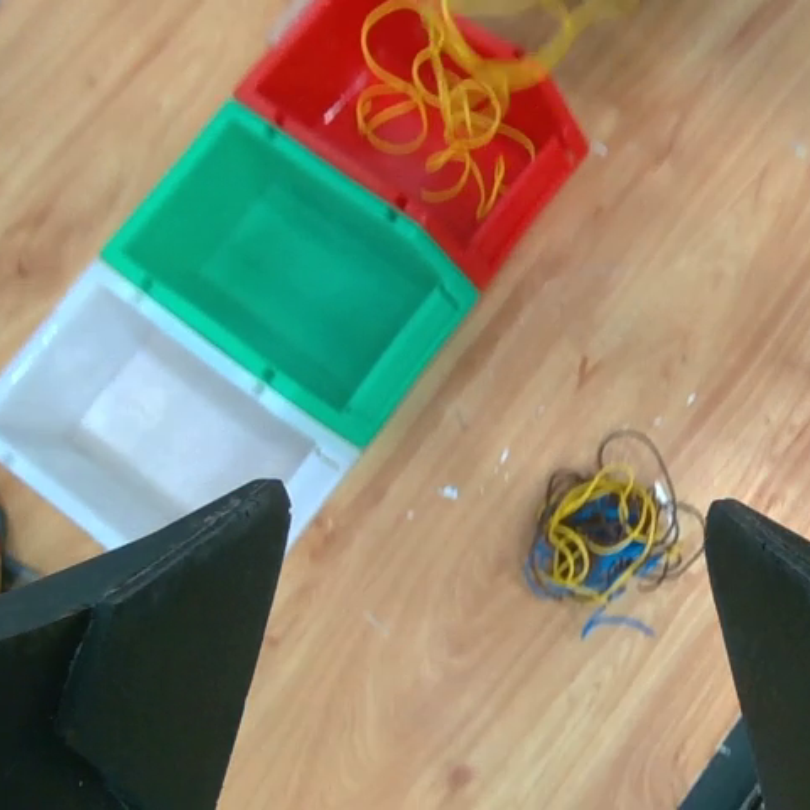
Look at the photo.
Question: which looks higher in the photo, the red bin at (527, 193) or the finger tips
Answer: the red bin at (527, 193)

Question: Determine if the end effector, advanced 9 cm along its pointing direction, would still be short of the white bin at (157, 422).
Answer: yes

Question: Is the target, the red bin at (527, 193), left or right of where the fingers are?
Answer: right

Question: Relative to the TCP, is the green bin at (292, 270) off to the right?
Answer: no

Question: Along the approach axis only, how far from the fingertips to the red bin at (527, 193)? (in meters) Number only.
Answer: 0.31

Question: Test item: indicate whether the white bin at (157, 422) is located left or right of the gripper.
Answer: left

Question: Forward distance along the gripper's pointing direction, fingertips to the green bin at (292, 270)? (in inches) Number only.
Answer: 12

